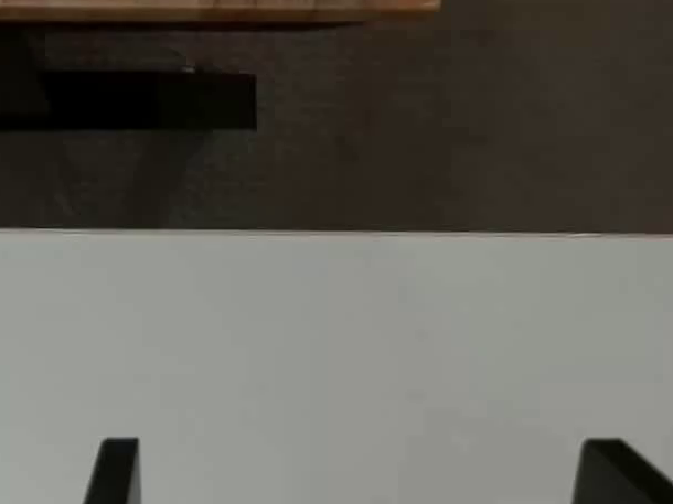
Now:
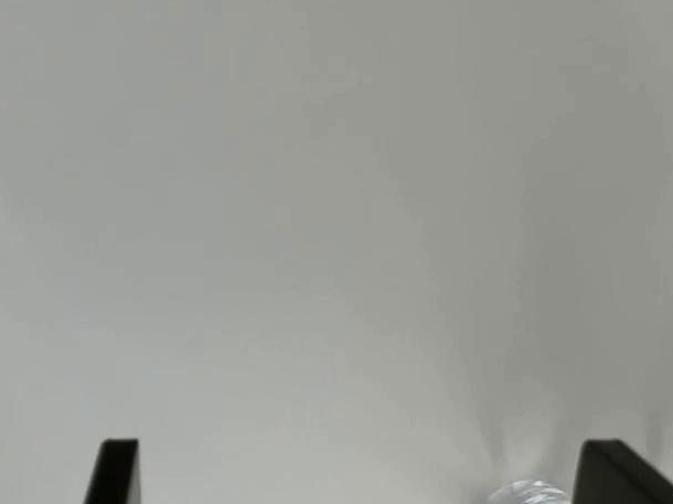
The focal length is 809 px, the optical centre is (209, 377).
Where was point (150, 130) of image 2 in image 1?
out of view
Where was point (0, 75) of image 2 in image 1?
out of view
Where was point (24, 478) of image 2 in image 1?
out of view
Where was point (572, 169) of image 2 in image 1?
out of view
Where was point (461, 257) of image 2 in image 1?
out of view
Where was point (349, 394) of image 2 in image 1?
out of view
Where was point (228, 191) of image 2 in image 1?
[38, 456]
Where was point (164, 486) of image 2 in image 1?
out of view
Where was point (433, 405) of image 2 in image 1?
out of view
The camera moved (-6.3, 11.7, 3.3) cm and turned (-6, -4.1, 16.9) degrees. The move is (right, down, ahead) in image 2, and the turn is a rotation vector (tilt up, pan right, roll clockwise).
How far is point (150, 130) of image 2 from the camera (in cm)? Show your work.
In image 1: out of view, so can't triangulate
Estimated depth ≈ 41.5 cm
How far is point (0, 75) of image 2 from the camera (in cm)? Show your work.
In image 1: out of view, so can't triangulate
Estimated depth ≈ 39.9 cm
